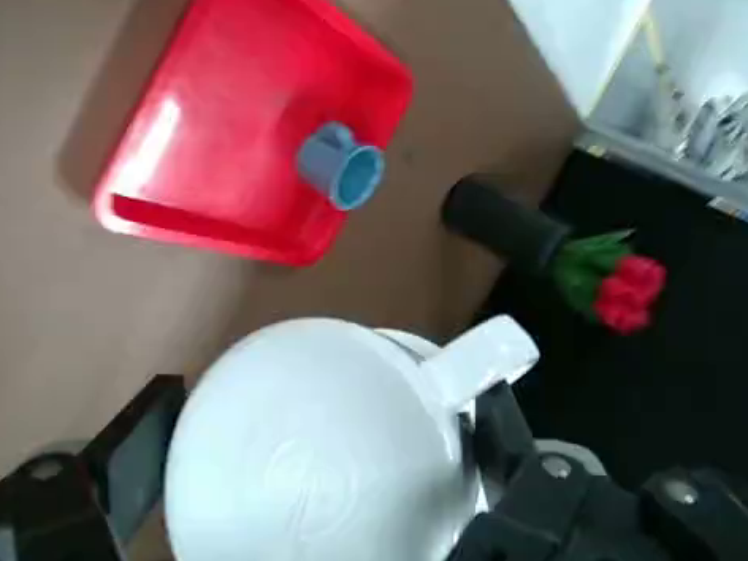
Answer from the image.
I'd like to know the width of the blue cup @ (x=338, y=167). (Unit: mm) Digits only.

64

